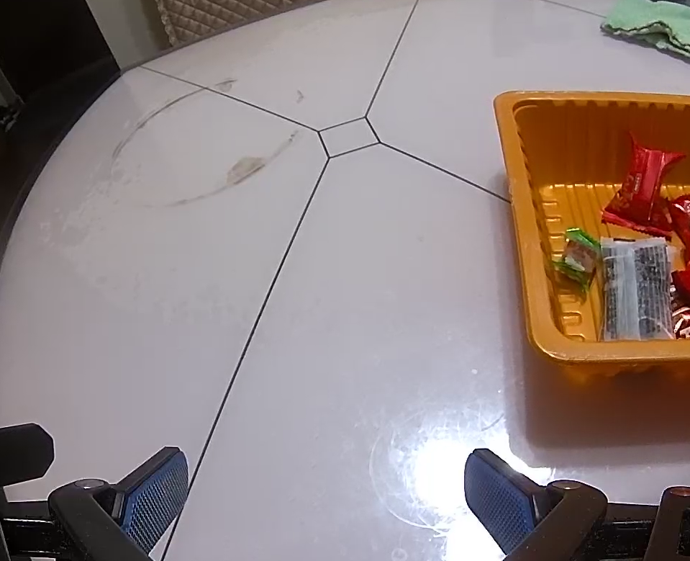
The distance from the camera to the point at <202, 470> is 288 millimeters.
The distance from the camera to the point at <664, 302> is 260 millimeters.
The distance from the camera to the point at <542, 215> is 346 millimeters.
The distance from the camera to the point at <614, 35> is 512 millimeters.
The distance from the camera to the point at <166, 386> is 331 millimeters.
